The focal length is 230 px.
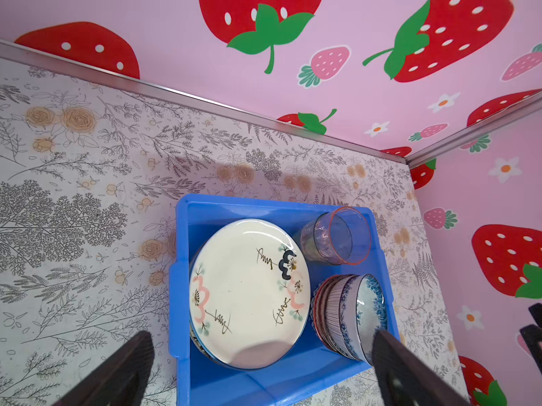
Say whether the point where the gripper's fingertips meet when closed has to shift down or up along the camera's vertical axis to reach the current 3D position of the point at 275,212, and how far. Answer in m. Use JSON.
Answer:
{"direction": "up", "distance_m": 0.039}

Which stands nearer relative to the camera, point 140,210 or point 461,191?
point 140,210

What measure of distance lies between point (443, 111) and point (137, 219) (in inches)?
29.30

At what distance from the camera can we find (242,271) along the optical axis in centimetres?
34.8

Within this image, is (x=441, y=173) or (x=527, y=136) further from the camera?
(x=441, y=173)

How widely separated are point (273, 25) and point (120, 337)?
0.465 meters

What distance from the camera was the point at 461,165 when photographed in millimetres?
719

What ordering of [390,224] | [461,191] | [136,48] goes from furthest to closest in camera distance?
[461,191]
[390,224]
[136,48]

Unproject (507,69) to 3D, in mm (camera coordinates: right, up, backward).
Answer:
(498, 262, -508)

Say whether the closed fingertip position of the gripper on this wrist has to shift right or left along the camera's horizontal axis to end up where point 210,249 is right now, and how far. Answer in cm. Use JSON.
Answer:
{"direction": "left", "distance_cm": 8.4}

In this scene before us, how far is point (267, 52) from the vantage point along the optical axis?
0.396 metres

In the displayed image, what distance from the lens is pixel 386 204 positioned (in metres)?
0.661

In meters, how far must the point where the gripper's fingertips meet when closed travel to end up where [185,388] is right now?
0.191

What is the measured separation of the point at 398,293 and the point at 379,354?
23.32 inches

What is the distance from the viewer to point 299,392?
27.4 cm

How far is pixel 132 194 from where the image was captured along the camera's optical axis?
33.4 centimetres

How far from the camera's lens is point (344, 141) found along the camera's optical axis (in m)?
0.662

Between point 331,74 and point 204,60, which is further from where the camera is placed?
point 331,74

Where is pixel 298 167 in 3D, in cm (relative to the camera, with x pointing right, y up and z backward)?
(6.0, 7.3, -52.3)

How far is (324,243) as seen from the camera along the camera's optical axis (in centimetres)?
34.9

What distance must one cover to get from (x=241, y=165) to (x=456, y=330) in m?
0.795

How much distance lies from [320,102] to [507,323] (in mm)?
726

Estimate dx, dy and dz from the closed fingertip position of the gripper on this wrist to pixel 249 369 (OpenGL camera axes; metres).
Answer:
(-0.026, -0.160, -0.211)

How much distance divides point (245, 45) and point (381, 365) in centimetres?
42.8

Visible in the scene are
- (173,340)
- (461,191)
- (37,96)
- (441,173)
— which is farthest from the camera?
(441,173)

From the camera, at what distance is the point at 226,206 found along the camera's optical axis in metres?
0.308

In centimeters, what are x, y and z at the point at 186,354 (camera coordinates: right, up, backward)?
(-8.7, -14.6, -22.6)
